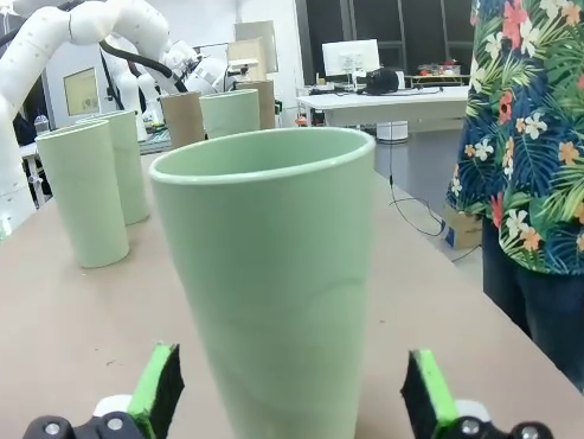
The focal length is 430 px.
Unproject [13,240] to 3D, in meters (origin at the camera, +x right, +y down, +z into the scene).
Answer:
(-0.455, 0.033, 0.587)

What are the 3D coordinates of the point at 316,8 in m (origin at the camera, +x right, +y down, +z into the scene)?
(0.411, -3.165, 5.835)

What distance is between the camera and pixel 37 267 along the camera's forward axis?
0.475 meters

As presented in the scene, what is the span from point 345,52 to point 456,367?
5.046 m

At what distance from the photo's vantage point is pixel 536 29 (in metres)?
0.435

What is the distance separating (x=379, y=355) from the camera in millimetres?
281

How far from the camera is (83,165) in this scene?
0.410 meters

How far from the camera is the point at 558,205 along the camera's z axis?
0.475 metres

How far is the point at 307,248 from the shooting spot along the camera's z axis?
0.137 meters

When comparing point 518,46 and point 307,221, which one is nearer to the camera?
point 307,221

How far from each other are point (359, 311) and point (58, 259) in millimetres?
464

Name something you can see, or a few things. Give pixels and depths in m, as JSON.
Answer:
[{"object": "mint cup", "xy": [265, 284], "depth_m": 0.139}]

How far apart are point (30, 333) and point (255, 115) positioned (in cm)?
41.3

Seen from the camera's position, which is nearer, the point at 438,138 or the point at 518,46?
the point at 518,46

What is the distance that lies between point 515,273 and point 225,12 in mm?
6061

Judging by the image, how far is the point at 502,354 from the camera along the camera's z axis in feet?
0.854

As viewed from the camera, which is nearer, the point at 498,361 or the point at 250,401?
the point at 250,401

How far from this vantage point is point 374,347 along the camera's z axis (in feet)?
0.955
